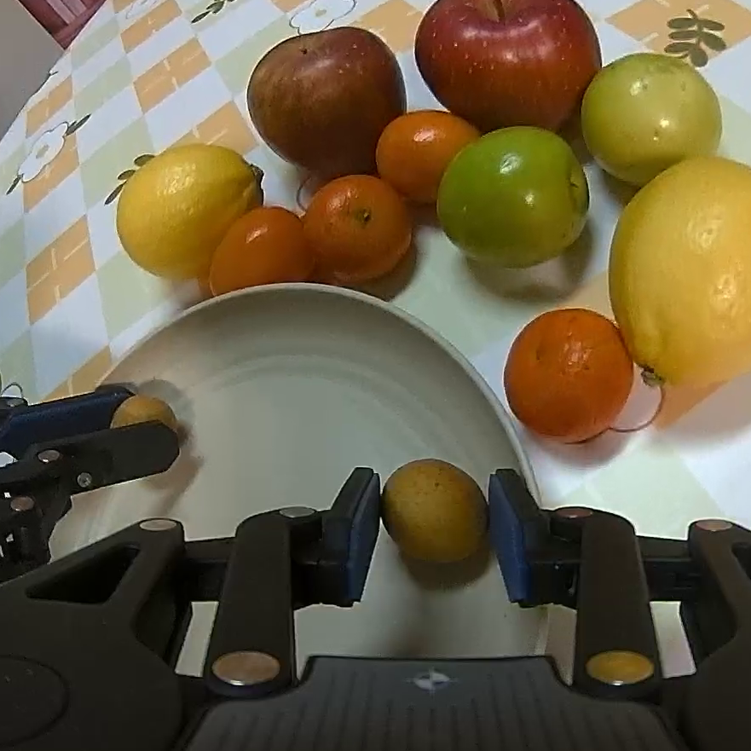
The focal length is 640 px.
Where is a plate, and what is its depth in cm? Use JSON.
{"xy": [291, 387], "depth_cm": 22.0}
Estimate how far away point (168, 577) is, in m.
0.078
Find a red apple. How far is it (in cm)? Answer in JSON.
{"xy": [509, 53], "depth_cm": 20.1}
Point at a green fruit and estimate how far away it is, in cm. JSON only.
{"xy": [513, 195], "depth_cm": 18.7}
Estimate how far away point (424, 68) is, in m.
0.223
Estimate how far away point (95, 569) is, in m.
0.076
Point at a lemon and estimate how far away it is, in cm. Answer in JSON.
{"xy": [707, 245], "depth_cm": 14.5}
